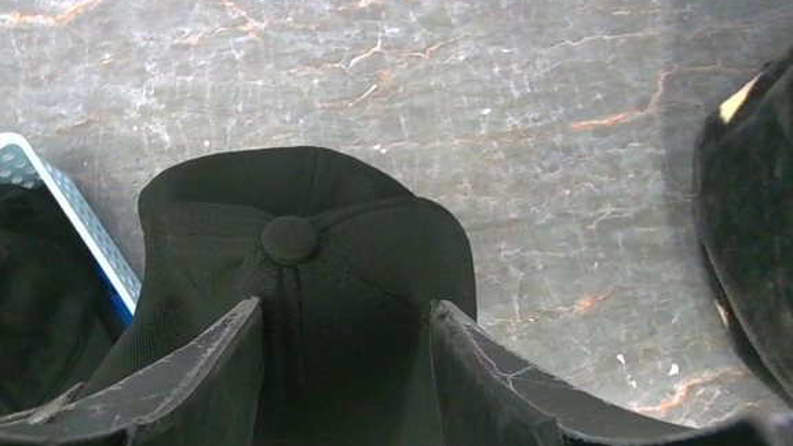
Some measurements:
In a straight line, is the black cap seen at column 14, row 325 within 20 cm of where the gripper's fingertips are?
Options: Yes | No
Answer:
No
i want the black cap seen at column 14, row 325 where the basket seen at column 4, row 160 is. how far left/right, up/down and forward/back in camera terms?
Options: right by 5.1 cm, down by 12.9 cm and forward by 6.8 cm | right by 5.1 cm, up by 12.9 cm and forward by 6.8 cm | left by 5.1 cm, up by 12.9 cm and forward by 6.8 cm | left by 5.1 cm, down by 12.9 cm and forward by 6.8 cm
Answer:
left by 5.1 cm, up by 12.9 cm and forward by 6.8 cm
